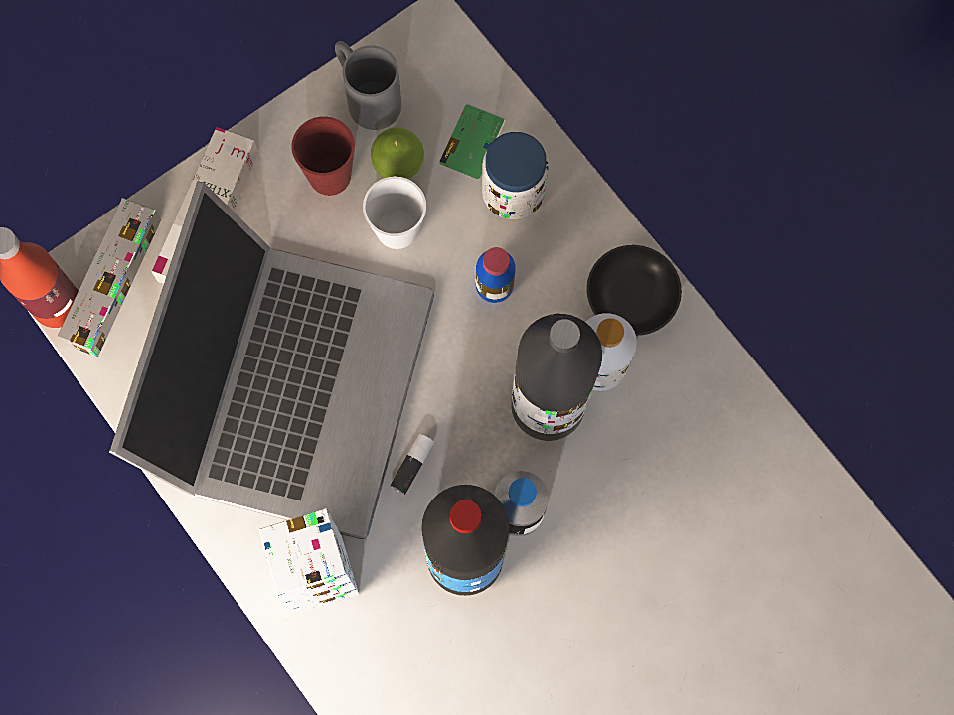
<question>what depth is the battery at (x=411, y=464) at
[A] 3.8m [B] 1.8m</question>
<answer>B</answer>
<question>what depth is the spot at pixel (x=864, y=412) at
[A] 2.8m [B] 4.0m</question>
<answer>A</answer>
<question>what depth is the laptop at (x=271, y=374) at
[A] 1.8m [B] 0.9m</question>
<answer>A</answer>
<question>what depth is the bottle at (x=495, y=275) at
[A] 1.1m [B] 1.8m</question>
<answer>B</answer>
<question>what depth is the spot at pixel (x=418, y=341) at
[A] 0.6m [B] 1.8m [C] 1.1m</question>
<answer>B</answer>
